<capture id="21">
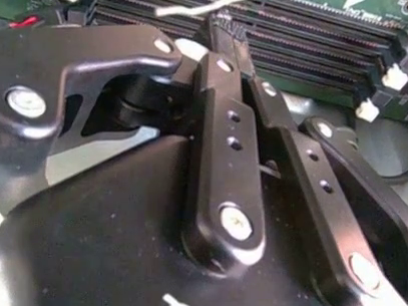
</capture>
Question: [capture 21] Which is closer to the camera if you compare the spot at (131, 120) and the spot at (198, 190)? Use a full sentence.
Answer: Checking the spot at (131, 120) against the spot at (198, 190), the one with less depth is the spot at (198, 190).

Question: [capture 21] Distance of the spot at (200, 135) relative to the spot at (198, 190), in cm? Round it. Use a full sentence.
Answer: The straight-line distance between the spot at (198, 190) and the spot at (200, 135) is 2 centimeters.

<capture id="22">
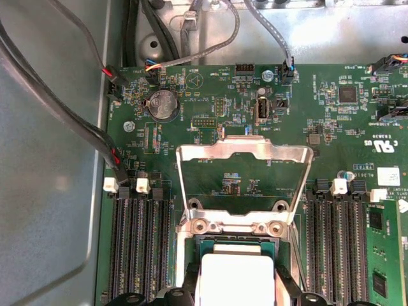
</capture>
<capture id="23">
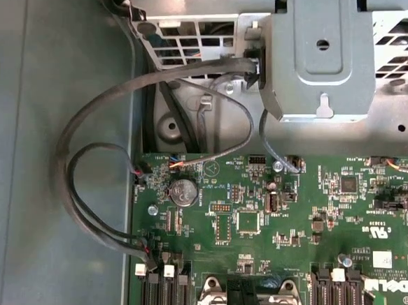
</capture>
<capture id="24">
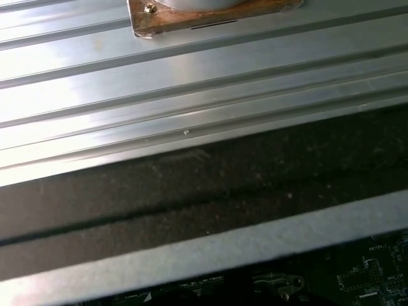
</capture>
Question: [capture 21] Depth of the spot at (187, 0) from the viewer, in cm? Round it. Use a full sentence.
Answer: The depth of the spot at (187, 0) is 17 centimeters.

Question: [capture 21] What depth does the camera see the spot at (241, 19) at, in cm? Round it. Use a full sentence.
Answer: The camera sees the spot at (241, 19) at a depth of 18 centimeters.

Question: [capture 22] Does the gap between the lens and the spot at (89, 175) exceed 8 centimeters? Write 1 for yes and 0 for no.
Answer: 1

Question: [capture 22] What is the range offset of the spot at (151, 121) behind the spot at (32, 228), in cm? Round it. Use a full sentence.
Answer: Subtracting the depth of the spot at (32, 228) from that of the spot at (151, 121) gives 6 centimeters.

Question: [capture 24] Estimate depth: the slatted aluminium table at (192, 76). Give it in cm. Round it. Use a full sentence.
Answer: The camera depth at the slatted aluminium table at (192, 76) is 23 centimeters.

